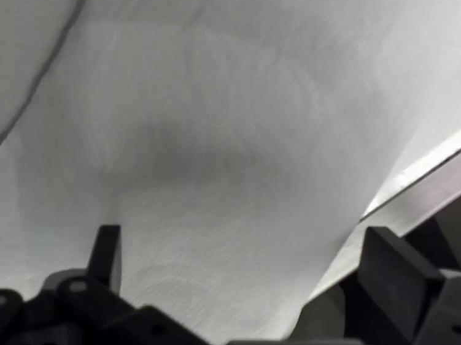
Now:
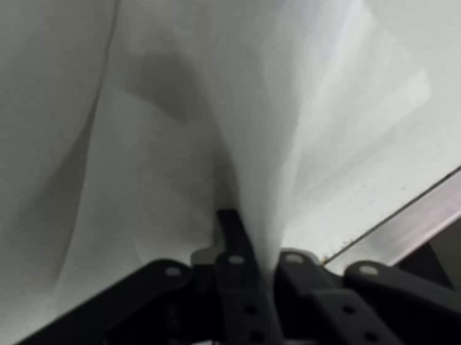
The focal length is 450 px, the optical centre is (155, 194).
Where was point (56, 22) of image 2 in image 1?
[72, 31]
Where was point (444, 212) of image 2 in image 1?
[442, 194]
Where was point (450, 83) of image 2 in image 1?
[453, 70]
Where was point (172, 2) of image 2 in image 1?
[182, 6]
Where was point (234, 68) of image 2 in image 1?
[242, 67]
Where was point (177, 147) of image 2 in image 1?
[188, 144]
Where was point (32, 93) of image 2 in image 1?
[53, 99]
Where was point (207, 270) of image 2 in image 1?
on the gripper
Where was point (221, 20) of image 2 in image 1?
[229, 21]
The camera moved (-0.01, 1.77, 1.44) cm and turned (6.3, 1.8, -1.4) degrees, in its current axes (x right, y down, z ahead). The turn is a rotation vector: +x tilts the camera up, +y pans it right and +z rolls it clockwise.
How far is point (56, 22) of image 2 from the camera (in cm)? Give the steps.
Same point in image 1: (72, 31)
Lens distortion: small
Without the rotation = (72, 31) rotated by (-6.3, -1.8, 1.4) degrees = (64, 82)
Parallax in y = 82 - 22 = 60 px
Pixels from centre = 82 - 194 = -112 px
Depth = (focal length × move down - pixels from centre × move ahead) / parallax = (450 × 1.77 - (-112) × 1.44) / 60 = (796.5 - (-161.28)) / 60 = 957.78 / 60 = 16.0 cm
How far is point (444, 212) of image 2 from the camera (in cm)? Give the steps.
Same point in image 1: (442, 194)
Lens distortion: small
Without the rotation = (442, 194) rotated by (-6.3, -1.8, 1.4) degrees = (424, 250)
Parallax in y = 250 - 212 = 38 px
Pixels from centre = 250 - 194 = 56 px
Depth = (focal length × move down - pixels from centre × move ahead) / parallax = (450 × 1.77 - 56 × 1.44) / 38 = (796.5 - 80.64) / 38 = 715.86 / 38 = 18.8 cm
